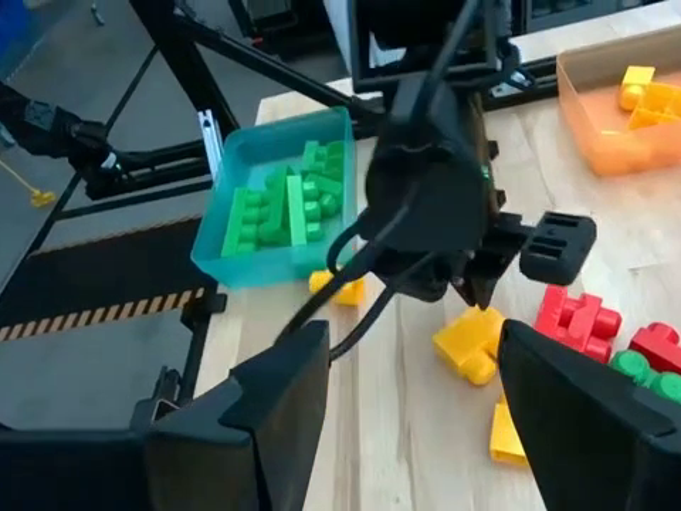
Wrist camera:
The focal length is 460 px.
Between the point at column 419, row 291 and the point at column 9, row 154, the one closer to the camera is the point at column 419, row 291.
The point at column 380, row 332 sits 0.5 m from the camera.
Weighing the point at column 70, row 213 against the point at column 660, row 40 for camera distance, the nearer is the point at column 660, row 40.
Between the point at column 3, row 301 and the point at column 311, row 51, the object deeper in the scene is the point at column 311, row 51.
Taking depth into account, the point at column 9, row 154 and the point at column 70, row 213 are 1.1 m apart.
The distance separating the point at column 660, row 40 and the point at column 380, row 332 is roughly 0.5 m.
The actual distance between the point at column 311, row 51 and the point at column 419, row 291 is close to 2.7 m.
